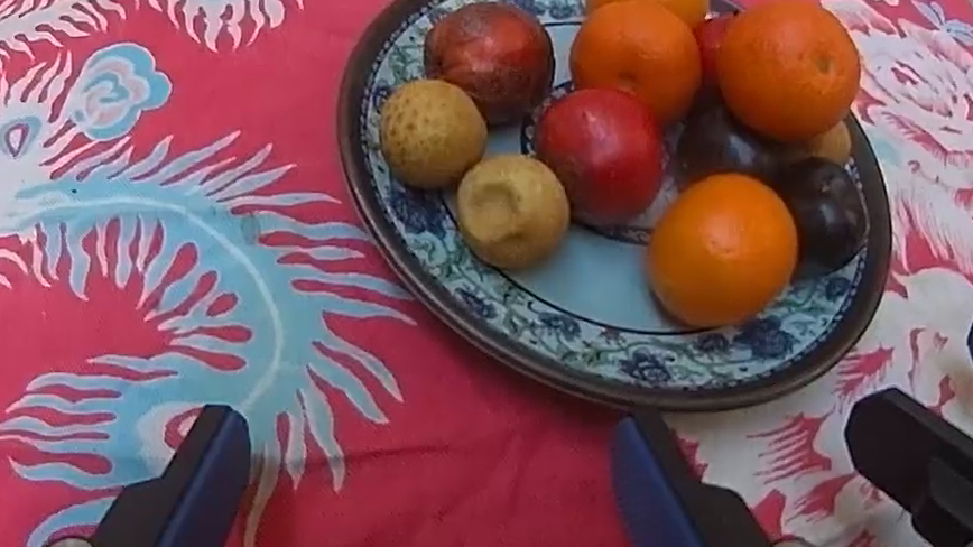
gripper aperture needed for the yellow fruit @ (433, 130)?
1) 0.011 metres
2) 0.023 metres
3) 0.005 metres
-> 2
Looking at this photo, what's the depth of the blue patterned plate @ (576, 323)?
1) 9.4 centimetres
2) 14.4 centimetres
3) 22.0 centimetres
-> 2
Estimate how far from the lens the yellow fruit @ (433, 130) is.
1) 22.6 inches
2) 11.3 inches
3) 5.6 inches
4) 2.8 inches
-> 3
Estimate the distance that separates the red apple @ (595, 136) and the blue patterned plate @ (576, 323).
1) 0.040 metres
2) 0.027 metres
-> 1
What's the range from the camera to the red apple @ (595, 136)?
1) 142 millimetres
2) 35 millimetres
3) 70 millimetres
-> 1
